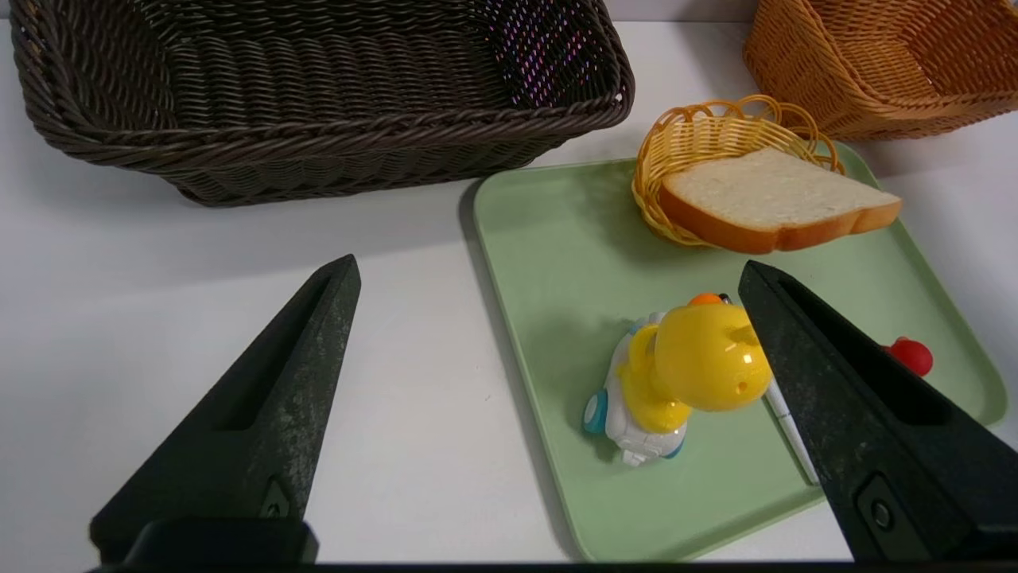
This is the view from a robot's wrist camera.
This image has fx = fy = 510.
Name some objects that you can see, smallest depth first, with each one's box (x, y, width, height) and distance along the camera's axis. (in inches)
- yellow duck toy: [583, 294, 189, 172]; 8.9 in
- bread slice: [659, 148, 243, 106]; 13.1 in
- dark brown wicker basket: [12, 0, 621, 205]; 13.2 in
- white pen: [765, 380, 54, 105]; 13.7 in
- red ball: [888, 337, 45, 39]; 13.7 in
- green tray: [475, 160, 531, 400]; 14.2 in
- small yellow wicker basket: [632, 95, 212, 151]; 15.2 in
- light brown wicker basket: [744, 0, 274, 139]; 21.2 in

